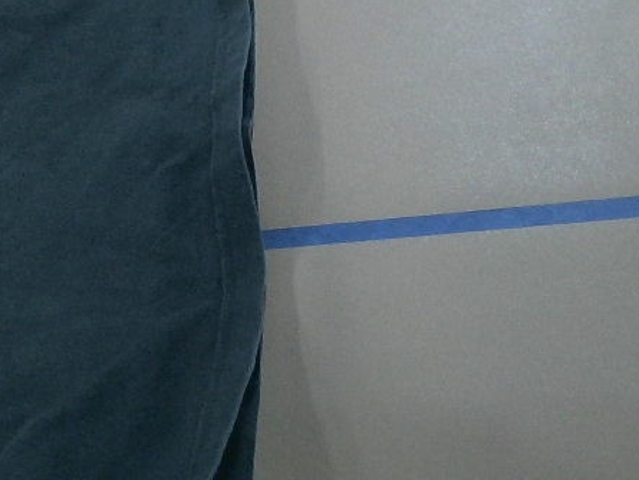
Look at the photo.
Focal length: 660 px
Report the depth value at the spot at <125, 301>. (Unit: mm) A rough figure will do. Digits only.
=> 308
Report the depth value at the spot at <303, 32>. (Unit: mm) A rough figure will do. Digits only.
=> 354
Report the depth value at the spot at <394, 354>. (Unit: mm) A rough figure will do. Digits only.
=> 281
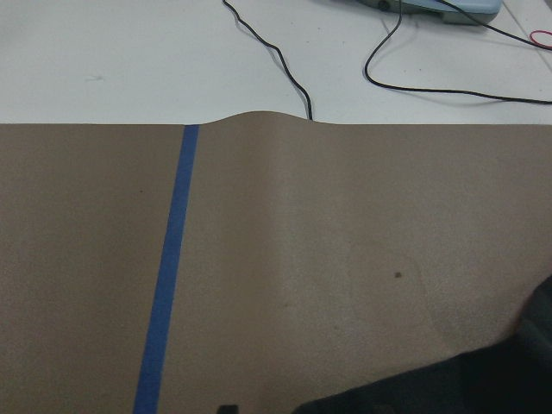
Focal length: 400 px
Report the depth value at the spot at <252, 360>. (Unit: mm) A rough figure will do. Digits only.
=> 184
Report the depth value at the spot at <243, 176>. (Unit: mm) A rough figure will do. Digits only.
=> 251
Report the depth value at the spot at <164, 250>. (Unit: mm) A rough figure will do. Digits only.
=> 218
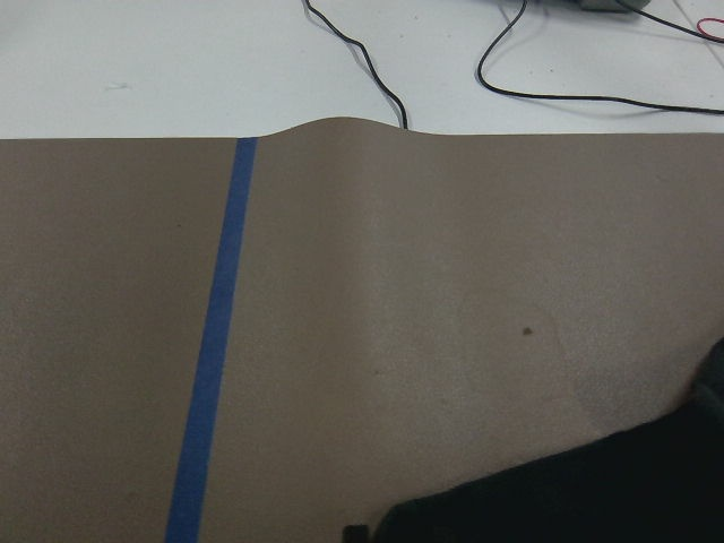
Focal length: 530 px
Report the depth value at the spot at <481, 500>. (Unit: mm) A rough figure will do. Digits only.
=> 168
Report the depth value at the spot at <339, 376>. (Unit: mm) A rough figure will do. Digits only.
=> 193
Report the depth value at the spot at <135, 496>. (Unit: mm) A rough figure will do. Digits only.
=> 169
